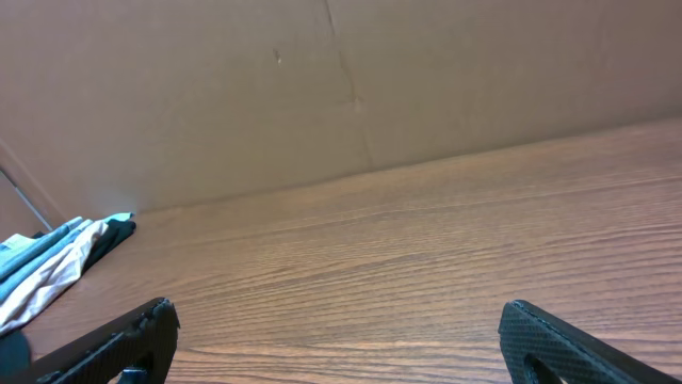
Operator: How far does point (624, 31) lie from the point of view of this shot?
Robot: 47.7 centimeters or so.
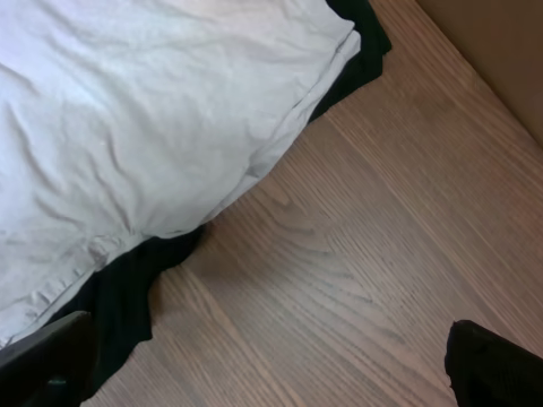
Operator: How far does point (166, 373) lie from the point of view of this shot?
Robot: 35.9 centimeters or so.
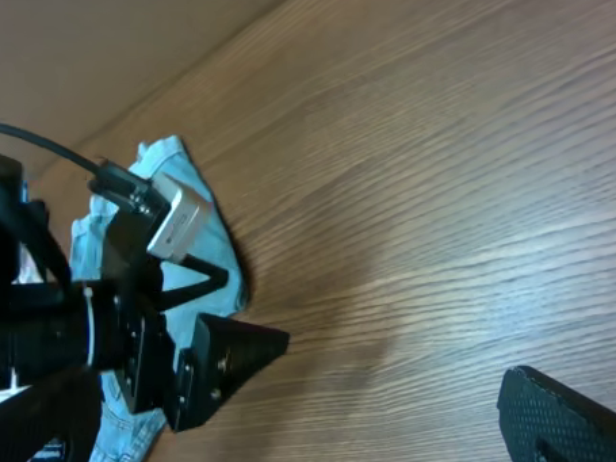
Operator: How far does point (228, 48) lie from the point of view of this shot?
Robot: 58.9 centimeters or so.
